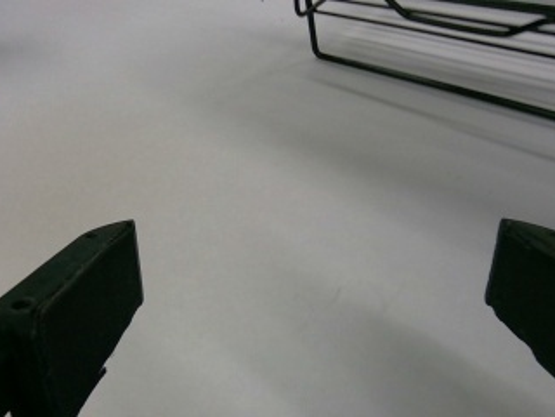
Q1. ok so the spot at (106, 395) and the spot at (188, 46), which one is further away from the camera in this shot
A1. spot at (188, 46)

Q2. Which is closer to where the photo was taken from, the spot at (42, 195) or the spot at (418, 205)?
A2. spot at (418, 205)

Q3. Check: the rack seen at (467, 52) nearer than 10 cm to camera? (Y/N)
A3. N

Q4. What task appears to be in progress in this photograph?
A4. No object is being grasped, and the open gripper appears to be positioned above a pale surface.

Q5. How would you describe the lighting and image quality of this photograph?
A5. The lighting is soft and somewhat dim, with faint shadows and a slightly grainy image.

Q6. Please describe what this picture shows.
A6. The picture shows two dark gripper fingers, spread apart over a mostly bare whitish surface, with part of a dark wire rack at the upper right.

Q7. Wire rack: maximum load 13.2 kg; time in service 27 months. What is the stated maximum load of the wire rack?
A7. 13.2 kg

